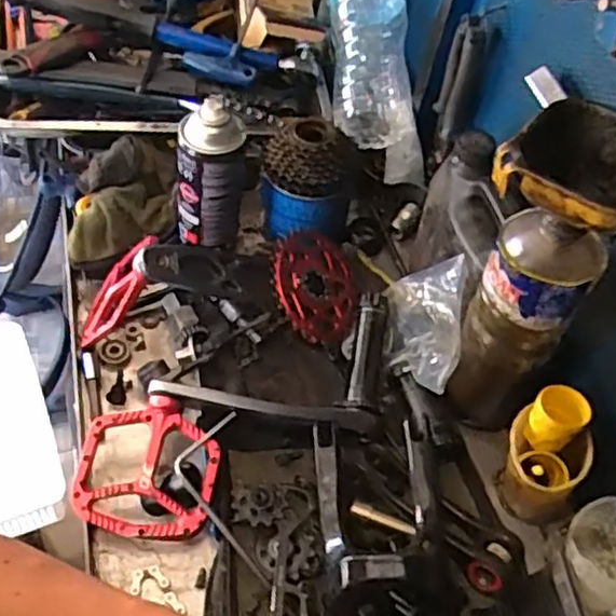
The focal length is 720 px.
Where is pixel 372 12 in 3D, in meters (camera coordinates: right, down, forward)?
(0.076, -0.352, 0.858)

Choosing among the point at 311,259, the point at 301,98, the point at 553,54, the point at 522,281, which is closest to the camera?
the point at 522,281

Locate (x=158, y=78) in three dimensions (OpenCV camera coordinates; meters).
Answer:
(-0.166, -0.255, 0.787)

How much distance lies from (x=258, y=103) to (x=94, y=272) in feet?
0.869

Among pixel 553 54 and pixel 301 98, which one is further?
pixel 301 98

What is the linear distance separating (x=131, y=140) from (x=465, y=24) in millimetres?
367

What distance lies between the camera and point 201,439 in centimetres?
60.1

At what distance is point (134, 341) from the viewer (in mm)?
711

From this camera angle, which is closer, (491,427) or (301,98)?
(491,427)

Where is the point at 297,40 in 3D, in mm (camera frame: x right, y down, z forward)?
(-13, -317, 850)

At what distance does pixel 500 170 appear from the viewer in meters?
0.465

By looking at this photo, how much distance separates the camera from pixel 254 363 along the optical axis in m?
0.706

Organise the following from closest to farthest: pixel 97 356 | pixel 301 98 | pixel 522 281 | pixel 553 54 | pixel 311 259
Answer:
pixel 522 281
pixel 553 54
pixel 97 356
pixel 311 259
pixel 301 98

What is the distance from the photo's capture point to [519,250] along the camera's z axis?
0.536 metres

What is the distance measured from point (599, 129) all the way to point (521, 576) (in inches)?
13.89

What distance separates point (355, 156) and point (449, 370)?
27.6cm

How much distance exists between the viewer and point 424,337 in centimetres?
67.6

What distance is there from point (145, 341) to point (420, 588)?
1.158ft

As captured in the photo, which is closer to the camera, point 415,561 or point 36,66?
point 415,561

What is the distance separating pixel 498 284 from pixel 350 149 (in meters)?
0.296

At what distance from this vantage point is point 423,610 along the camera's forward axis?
0.553 metres

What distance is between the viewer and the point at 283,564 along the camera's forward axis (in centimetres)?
58.1

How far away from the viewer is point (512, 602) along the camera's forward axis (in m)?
0.585
